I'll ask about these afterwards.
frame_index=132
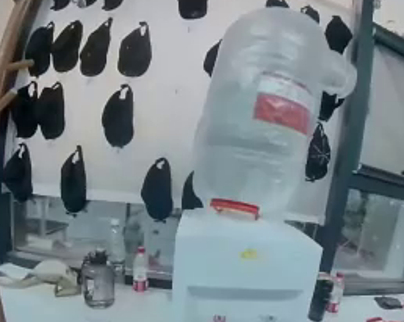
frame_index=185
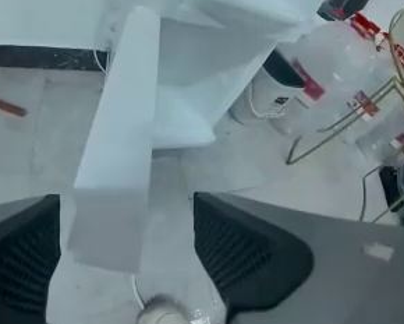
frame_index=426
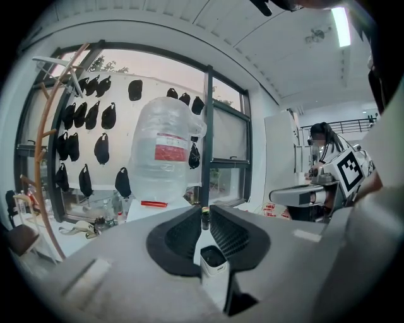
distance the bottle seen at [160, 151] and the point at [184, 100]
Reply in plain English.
About 0.953 m.

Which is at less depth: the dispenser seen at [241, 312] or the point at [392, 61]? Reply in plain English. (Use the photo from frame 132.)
The dispenser seen at [241, 312] is closer.

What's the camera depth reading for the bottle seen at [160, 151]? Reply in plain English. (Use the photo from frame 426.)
Looks like 0.321 m.

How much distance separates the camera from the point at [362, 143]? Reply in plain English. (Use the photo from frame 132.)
It's roughly 1.026 m from the lens.

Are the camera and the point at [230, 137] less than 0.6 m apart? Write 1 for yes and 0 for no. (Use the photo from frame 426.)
0

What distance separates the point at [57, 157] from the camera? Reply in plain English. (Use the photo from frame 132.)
It's roughly 1.092 m from the lens.

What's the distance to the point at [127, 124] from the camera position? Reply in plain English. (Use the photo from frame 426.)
Estimated at 0.723 m.

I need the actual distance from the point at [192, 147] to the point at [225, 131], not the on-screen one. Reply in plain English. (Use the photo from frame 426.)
Straight line: 0.552 m.

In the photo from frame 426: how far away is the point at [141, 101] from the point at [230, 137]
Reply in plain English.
Close to 1.191 m.

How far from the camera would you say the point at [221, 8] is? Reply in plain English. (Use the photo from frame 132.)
The point at [221, 8] sits about 1.100 m away.

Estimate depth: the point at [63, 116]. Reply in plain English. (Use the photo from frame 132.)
1.099 m or so.

